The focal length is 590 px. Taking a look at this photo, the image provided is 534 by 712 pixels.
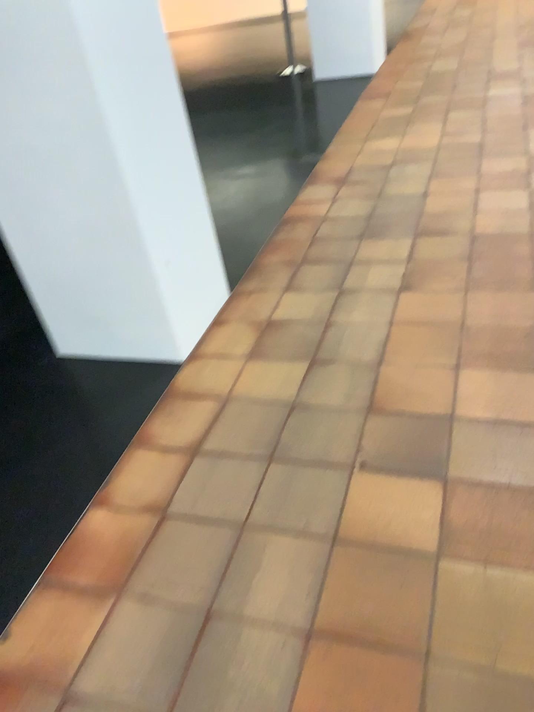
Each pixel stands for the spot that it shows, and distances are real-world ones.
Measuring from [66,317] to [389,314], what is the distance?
1.27 m

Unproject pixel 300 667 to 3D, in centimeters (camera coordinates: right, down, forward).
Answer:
(7, 68, 127)

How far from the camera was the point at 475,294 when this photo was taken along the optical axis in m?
2.32

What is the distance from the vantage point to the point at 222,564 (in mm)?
1519

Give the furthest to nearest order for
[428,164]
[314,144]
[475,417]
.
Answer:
1. [314,144]
2. [428,164]
3. [475,417]

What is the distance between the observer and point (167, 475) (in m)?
1.81

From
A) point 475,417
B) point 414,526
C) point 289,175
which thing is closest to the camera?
point 414,526

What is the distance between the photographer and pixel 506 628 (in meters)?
1.27

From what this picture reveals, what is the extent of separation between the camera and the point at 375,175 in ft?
11.7

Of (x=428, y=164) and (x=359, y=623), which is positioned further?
(x=428, y=164)

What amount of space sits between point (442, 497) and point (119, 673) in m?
0.89

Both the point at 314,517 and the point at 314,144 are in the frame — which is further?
the point at 314,144

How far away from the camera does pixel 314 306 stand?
2461mm

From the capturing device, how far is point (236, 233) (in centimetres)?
321

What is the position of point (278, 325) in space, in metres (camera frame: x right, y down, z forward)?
(0.05, -0.09, 2.39)

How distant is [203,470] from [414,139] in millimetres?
3081

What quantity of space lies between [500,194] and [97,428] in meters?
2.32

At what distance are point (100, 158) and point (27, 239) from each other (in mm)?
507

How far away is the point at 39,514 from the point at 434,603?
1.15 meters

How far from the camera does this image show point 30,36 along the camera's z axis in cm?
169

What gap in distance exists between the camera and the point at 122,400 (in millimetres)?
2168

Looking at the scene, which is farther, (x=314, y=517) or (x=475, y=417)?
(x=475, y=417)

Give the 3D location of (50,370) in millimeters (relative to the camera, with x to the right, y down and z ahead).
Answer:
(-880, 88, 2420)
